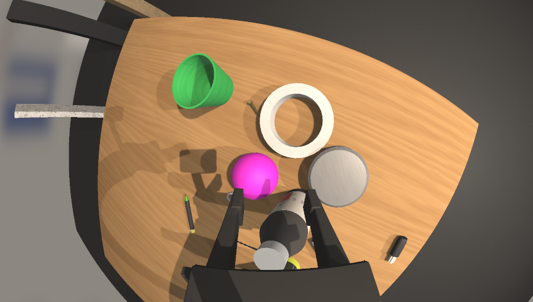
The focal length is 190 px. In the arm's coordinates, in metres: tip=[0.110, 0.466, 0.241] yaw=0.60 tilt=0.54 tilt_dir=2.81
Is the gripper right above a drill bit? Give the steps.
Drill bit: pixel (248, 246)
Where the gripper would land: (302, 166)
Gap right in the picture ≈ -0.089 m
Gap up in the picture ≈ -0.162 m
Picture right, in the arm's axes = (cos(yaw), sin(yaw)) = (cos(0.60), sin(0.60)) = (0.825, 0.565)
Picture up, in the arm's axes = (-sin(yaw), cos(yaw)) = (-0.565, 0.825)
Move = gap right * picture right + gap up * picture up = -0.089 * (0.825, 0.565) + (-0.162) * (-0.565, 0.825) = (0.018, -0.184) m
Target = tip + move = (0.110, 0.466) + (0.018, -0.184) = (0.128, 0.282) m
Length of the move = sqrt(0.018^2 + (-0.184)^2) = 0.185 m
Lined up (within 0.02 m)? 0.185 >= 0.02, so no
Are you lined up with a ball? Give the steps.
Ball: pixel (255, 175)
Where the gripper would land: (302, 166)
Gap right in the picture ≈ -0.051 m
Gap up in the picture ≈ -0.006 m
Picture right, in the arm's axes = (cos(yaw), sin(yaw)) = (cos(0.60), sin(0.60)) = (0.825, 0.565)
Picture up, in the arm's axes = (-sin(yaw), cos(yaw)) = (-0.565, 0.825)
Move = gap right * picture right + gap up * picture up = -0.051 * (0.825, 0.565) + (-0.006) * (-0.565, 0.825) = (-0.039, -0.034) m
Target = tip + move = (0.110, 0.466) + (-0.039, -0.034) = (0.071, 0.432) m
Length of the move = sqrt((-0.039)^2 + (-0.034)^2) = 0.052 m
Lined up (within 0.02 m)? 0.052 >= 0.02, so no
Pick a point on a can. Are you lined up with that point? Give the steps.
Can: pixel (338, 176)
Where the gripper would land: (302, 166)
Gap right in the picture ≈ 0.053 m
Gap up in the picture ≈ -0.005 m
Picture right, in the arm's axes = (cos(yaw), sin(yaw)) = (cos(0.60), sin(0.60)) = (0.825, 0.565)
Picture up, in the arm's axes = (-sin(yaw), cos(yaw)) = (-0.565, 0.825)
Move = gap right * picture right + gap up * picture up = 0.053 * (0.825, 0.565) + (-0.005) * (-0.565, 0.825) = (0.047, 0.026) m
Target = tip + move = (0.110, 0.466) + (0.047, 0.026) = (0.157, 0.492) m
Length of the move = sqrt(0.047^2 + 0.026^2) = 0.054 m
Lined up (within 0.02 m)? 0.054 >= 0.02, so no
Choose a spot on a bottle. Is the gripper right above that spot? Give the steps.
Bottle: pixel (283, 232)
Where the gripper would land: (302, 166)
Gap right in the picture ≈ 0.001 m
Gap up in the picture ≈ -0.046 m
Picture right, in the arm's axes = (cos(yaw), sin(yaw)) = (cos(0.60), sin(0.60)) = (0.825, 0.565)
Picture up, in the arm's axes = (-sin(yaw), cos(yaw)) = (-0.565, 0.825)
Move = gap right * picture right + gap up * picture up = 0.001 * (0.825, 0.565) + (-0.046) * (-0.565, 0.825) = (0.027, -0.037) m
Target = tip + move = (0.110, 0.466) + (0.027, -0.037) = (0.137, 0.429) m
Length of the move = sqrt(0.027^2 + (-0.037)^2) = 0.046 m
Lined up (within 0.02 m)? 0.046 >= 0.02, so no
